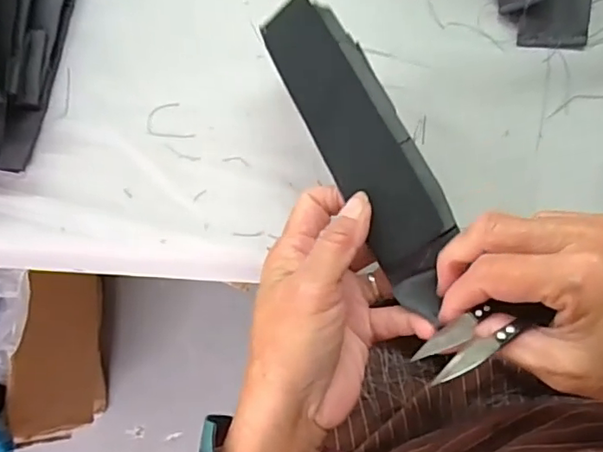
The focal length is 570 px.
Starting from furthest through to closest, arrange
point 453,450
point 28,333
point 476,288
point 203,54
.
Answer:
point 28,333 → point 203,54 → point 453,450 → point 476,288

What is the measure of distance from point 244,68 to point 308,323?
23.5cm

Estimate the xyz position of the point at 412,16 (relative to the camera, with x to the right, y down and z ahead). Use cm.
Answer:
(8.1, -14.9, 40.9)

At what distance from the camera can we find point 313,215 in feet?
1.00

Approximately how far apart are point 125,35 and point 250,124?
122 millimetres

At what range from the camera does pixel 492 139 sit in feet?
1.26

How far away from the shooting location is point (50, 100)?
17.73 inches

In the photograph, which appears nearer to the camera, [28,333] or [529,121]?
[529,121]

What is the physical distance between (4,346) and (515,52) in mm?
845

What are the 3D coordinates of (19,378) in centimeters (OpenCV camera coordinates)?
(-43.5, 24.0, 93.7)

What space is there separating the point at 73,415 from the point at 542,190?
948 mm

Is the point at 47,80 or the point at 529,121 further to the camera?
the point at 47,80

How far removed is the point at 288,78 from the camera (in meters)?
0.34

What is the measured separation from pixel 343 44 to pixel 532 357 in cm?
20.2

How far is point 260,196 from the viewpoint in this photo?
405 millimetres

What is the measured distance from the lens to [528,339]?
0.785 feet

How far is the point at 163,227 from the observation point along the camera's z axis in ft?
1.35

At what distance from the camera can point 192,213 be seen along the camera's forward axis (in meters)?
0.41

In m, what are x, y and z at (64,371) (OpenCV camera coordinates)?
(-0.404, 0.253, 1.027)

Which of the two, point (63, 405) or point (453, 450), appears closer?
point (453, 450)

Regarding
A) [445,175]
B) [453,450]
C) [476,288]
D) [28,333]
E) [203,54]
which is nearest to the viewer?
[476,288]

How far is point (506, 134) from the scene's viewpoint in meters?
0.38

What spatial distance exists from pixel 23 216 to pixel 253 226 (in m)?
0.17
